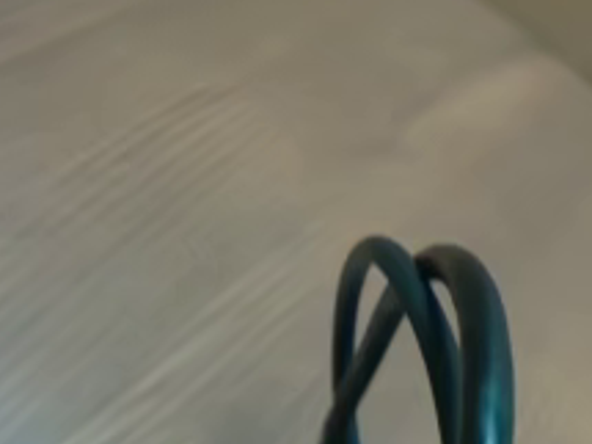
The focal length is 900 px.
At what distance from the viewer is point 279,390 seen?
0.508 m

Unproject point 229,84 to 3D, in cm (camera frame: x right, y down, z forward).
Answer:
(-4.3, -9.7, 65.5)

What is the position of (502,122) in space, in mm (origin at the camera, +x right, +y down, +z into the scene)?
(173, -83, 736)

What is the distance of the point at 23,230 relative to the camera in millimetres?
525

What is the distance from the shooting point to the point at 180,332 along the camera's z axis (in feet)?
1.684

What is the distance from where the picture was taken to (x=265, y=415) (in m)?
0.496

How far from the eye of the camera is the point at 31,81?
0.596m

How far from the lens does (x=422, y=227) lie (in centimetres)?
62.7

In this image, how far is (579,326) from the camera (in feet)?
2.011

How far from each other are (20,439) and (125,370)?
0.061m

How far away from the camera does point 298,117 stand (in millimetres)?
656

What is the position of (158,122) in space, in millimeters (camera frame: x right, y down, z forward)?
(-85, -64, 608)

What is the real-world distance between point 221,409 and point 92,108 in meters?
0.219

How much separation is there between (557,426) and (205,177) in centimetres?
27.4

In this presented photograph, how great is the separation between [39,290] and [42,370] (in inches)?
1.90

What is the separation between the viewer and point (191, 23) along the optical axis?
682 mm

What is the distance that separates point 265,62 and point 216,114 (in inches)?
3.00
